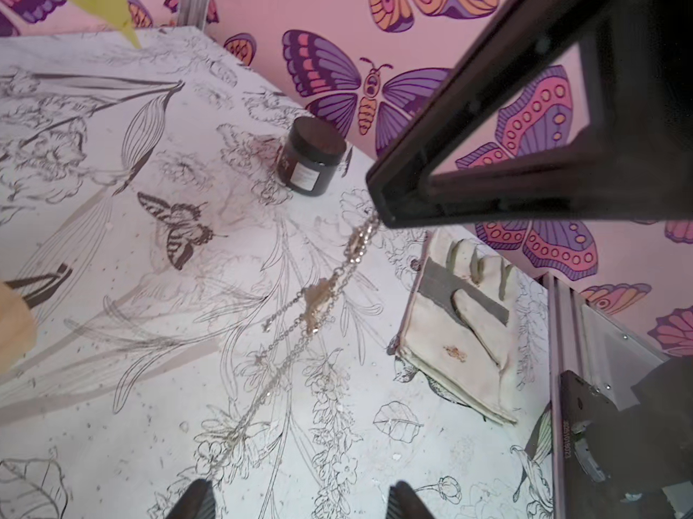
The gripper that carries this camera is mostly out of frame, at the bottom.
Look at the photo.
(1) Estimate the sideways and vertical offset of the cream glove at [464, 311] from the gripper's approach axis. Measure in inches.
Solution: In the gripper frame, pointing the fingers straight at the cream glove at [464, 311] calls for a shift of 7.5 inches to the right and 4.7 inches down.
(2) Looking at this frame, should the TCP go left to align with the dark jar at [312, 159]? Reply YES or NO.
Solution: NO
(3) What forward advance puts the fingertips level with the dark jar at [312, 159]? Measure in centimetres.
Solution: Looks like 37.5 centimetres.
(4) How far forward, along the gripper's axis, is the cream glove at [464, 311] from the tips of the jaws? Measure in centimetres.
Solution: Estimated 30.9 centimetres.
